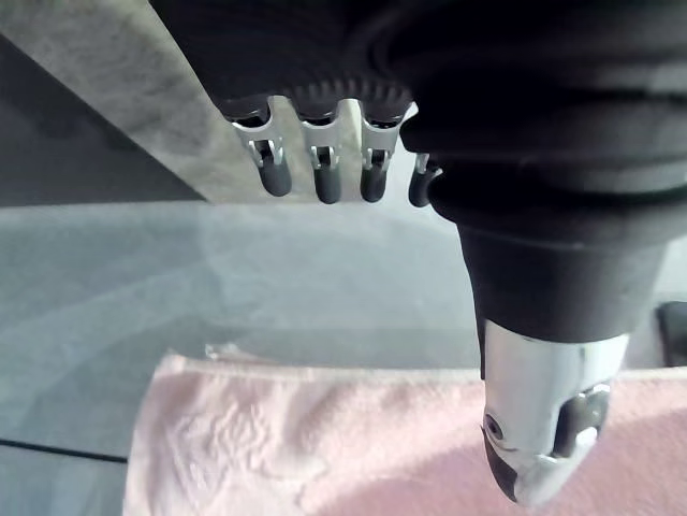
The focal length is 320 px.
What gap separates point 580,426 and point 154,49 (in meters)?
0.199

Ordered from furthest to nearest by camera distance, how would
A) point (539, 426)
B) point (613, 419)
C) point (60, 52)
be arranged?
point (613, 419) → point (60, 52) → point (539, 426)

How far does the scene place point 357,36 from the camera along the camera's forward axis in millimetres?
62

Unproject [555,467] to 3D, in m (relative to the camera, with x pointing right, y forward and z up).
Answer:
(0.052, 0.087, -0.051)

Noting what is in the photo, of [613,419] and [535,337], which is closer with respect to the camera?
[535,337]

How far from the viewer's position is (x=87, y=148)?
0.763 ft

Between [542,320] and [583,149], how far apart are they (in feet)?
0.103

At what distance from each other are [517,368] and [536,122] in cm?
5.0

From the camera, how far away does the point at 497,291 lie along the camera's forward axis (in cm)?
6.6

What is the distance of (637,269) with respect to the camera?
0.174ft

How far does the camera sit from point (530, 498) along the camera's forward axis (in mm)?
97

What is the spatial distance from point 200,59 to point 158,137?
151mm

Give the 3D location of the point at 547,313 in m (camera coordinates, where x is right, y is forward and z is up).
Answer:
(0.035, 0.060, -0.008)

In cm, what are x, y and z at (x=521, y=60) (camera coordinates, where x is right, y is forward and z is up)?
(2.2, 4.4, 2.7)

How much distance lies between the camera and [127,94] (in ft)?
0.549

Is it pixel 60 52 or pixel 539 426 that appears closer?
pixel 539 426

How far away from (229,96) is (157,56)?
0.081 m

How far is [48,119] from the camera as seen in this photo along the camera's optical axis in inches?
8.02

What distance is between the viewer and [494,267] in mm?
64

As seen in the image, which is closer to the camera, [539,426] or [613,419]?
[539,426]

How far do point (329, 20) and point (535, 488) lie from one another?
12.5cm

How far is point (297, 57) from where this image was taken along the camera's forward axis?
0.244 ft

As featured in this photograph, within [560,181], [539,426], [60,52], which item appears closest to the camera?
[560,181]
